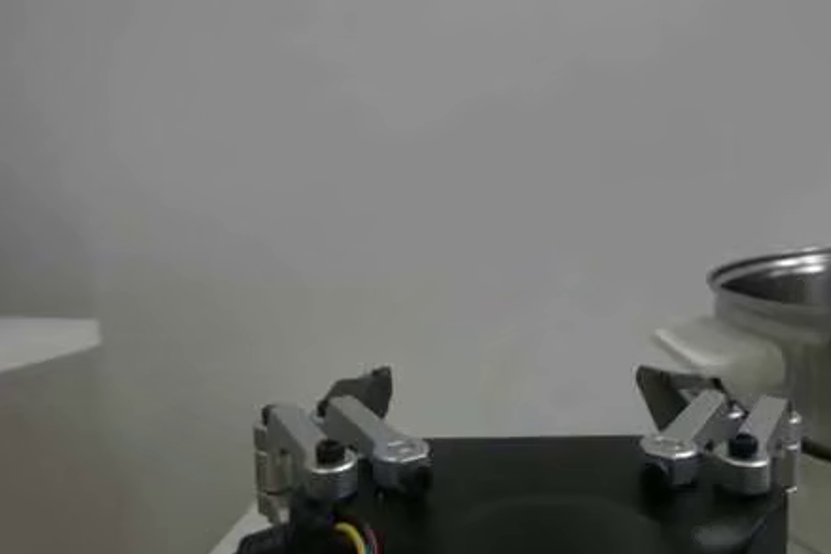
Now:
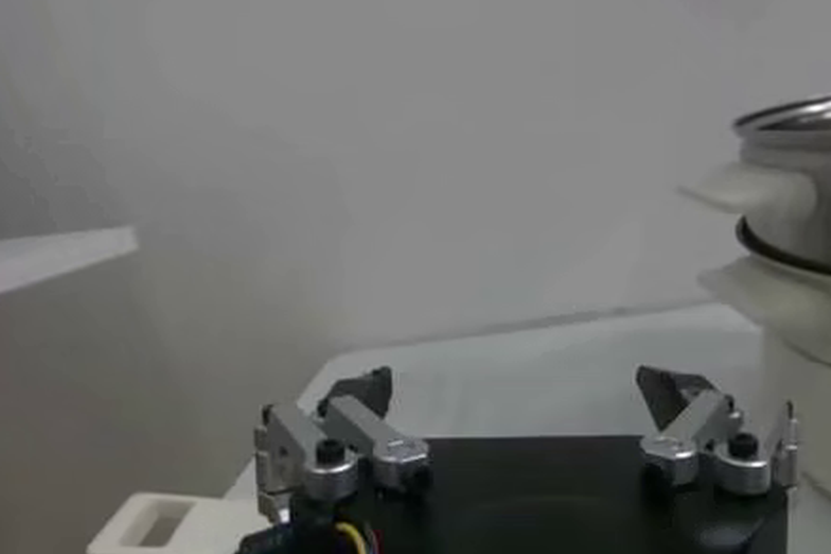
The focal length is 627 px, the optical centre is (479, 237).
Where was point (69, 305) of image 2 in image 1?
[20, 387]
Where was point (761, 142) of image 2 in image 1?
[735, 303]
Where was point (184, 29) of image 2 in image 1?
[183, 124]
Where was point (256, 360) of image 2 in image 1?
[209, 462]
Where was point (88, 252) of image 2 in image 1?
[47, 348]
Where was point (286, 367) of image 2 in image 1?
[240, 472]
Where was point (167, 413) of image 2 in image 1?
[106, 512]
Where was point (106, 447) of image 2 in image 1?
[33, 546]
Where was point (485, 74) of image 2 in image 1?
[472, 193]
